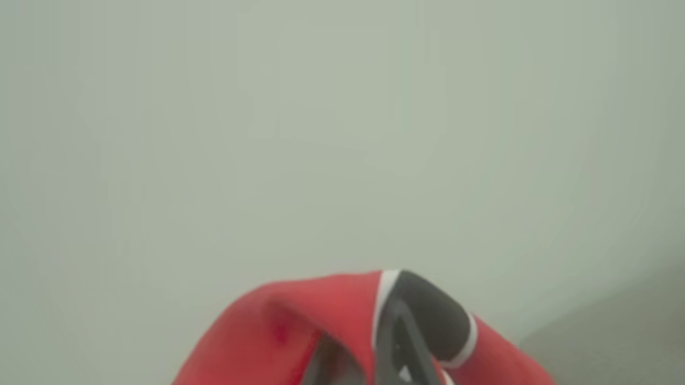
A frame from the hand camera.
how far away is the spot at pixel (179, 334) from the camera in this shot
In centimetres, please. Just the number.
65.7
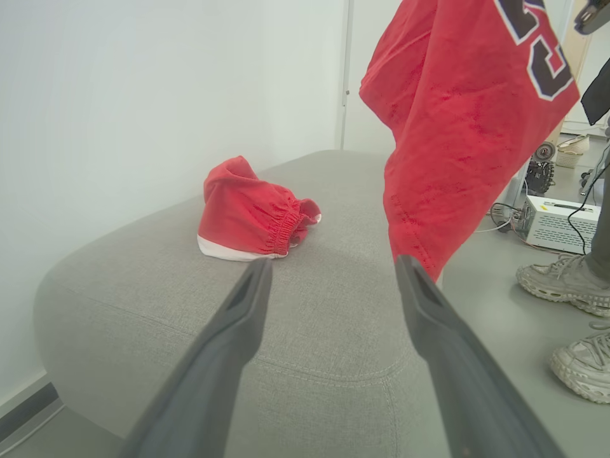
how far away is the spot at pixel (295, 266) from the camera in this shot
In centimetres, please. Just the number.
42.5
